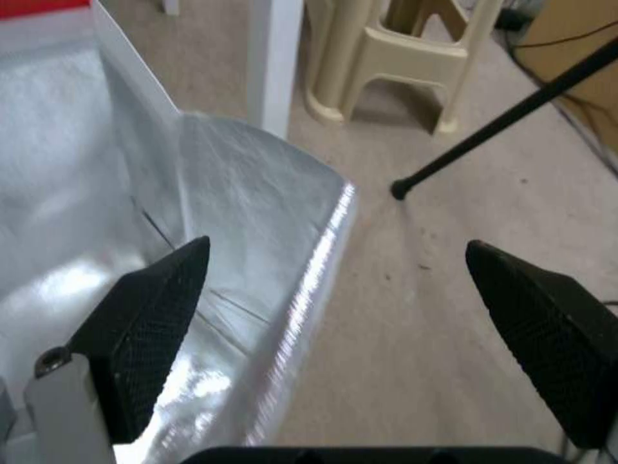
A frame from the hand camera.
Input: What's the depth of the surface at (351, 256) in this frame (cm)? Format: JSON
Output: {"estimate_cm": 48.1}
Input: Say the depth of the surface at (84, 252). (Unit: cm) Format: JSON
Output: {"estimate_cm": 31.6}
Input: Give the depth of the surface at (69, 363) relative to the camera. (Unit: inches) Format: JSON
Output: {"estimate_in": 2.4}
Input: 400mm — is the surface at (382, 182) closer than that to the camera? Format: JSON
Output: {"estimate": false}
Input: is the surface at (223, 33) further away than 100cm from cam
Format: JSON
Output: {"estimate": false}
